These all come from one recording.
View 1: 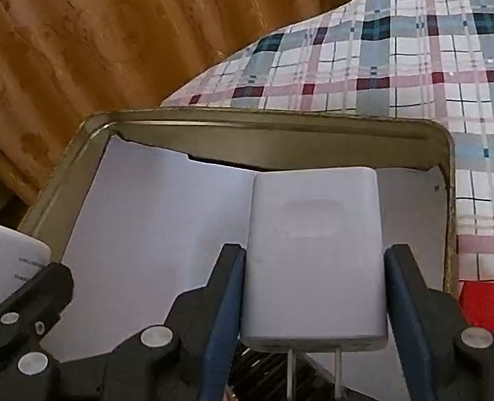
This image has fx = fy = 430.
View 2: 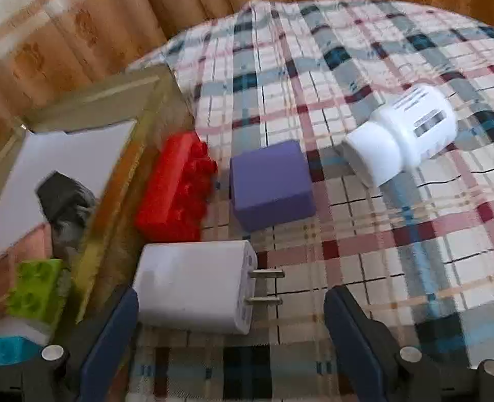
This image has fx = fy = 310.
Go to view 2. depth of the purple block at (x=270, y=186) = 15 cm.
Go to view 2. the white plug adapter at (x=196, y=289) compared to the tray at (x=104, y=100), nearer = The white plug adapter.
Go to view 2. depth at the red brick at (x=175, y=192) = 15 cm.
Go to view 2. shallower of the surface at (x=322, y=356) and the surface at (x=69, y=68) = The surface at (x=322, y=356).
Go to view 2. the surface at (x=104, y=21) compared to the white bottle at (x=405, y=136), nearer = The white bottle at (x=405, y=136).
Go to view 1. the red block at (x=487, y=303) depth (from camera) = 13 cm.
